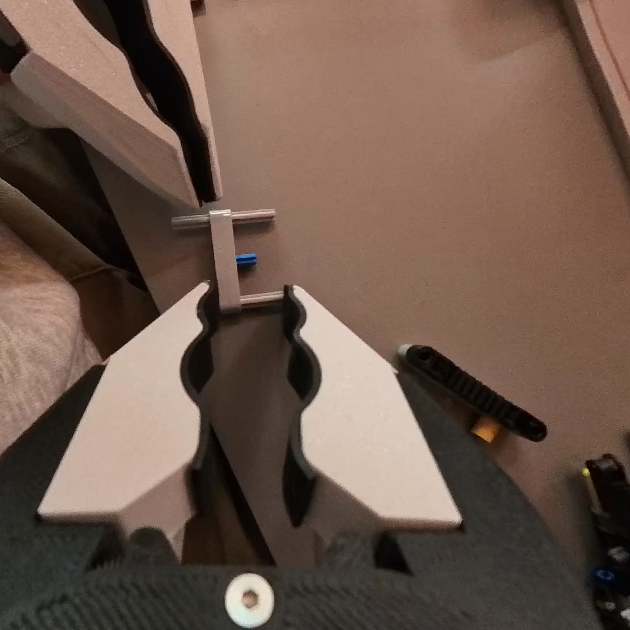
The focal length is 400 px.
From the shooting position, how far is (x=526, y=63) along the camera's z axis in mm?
178

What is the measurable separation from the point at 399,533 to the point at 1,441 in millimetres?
95

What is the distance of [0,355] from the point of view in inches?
3.63

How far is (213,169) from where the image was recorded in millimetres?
132

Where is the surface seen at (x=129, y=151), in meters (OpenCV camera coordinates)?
(-0.055, -0.049, 0.112)

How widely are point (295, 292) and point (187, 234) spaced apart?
55 mm

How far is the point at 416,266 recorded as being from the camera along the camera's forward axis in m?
0.17

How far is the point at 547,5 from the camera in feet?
0.59

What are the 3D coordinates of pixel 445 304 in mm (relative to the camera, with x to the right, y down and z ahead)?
(50, -4, 169)

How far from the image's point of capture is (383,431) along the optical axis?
0.08m

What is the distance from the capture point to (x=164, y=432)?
0.07 meters

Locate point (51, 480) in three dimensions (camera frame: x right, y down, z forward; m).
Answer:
(-0.045, 0.028, 0.061)

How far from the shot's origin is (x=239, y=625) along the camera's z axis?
0.05m

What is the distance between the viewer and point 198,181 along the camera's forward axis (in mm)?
134
